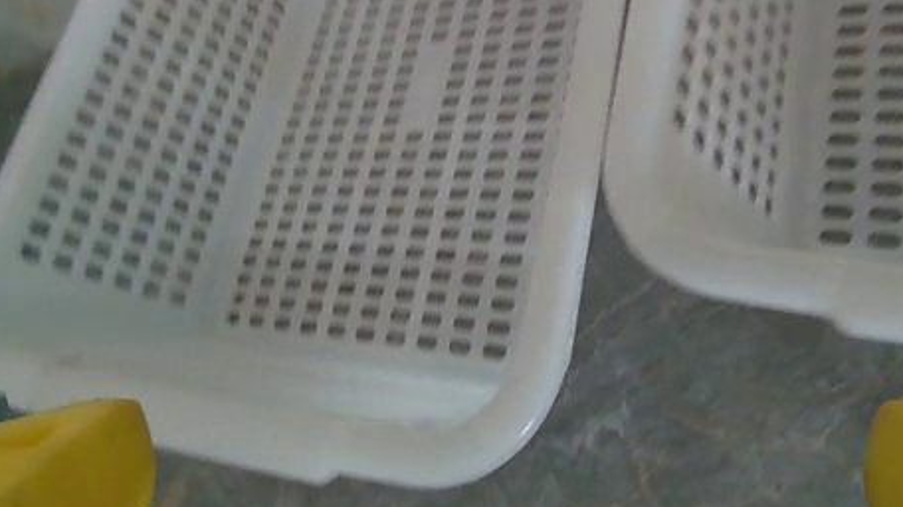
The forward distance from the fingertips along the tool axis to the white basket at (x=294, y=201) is 26.8cm.
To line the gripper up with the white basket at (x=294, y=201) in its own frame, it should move 10.7cm to the left and 12.2cm down.
